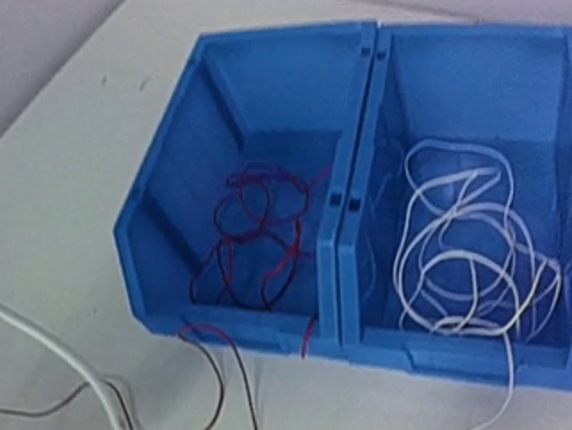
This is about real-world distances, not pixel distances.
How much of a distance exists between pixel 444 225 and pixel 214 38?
23.8 cm

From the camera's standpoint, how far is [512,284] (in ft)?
1.371

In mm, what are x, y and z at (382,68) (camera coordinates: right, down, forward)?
(70, -104, 429)

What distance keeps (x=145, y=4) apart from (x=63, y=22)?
0.113 meters

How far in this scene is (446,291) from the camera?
43.2 cm

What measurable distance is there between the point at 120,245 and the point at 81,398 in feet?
0.478

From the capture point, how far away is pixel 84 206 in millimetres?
580

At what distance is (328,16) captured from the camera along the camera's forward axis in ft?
2.172

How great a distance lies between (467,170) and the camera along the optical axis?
49.0cm

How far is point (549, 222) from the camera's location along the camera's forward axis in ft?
1.464

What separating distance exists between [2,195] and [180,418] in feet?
1.167

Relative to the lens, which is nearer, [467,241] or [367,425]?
[367,425]

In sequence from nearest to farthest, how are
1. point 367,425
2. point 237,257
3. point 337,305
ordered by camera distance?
point 337,305
point 367,425
point 237,257

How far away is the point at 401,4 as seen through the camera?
64.5 centimetres

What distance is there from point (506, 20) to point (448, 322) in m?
0.344

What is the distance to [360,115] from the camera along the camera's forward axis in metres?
0.404

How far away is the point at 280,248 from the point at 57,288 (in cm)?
20.9

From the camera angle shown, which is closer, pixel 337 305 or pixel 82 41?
pixel 337 305

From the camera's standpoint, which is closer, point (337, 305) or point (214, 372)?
point (337, 305)

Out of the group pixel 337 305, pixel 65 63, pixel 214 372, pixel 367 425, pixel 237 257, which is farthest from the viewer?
pixel 65 63

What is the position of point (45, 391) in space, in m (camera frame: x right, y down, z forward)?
(-0.198, 0.145, 0.464)

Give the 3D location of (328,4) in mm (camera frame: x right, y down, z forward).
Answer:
(54, -240, 676)

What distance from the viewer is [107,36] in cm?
75.9
